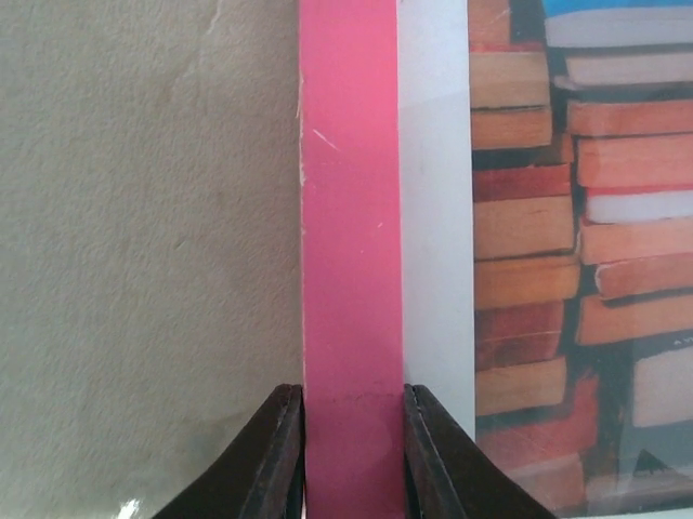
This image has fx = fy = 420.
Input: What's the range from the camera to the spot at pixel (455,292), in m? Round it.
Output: Approximately 0.11 m
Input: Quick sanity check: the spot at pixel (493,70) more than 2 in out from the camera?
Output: Yep
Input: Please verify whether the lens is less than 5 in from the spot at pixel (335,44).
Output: Yep
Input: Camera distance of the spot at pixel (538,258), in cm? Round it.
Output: Approximately 11 cm
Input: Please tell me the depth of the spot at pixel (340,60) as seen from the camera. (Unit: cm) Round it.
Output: Approximately 9 cm
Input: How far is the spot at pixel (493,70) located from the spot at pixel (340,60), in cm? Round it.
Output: Approximately 4 cm
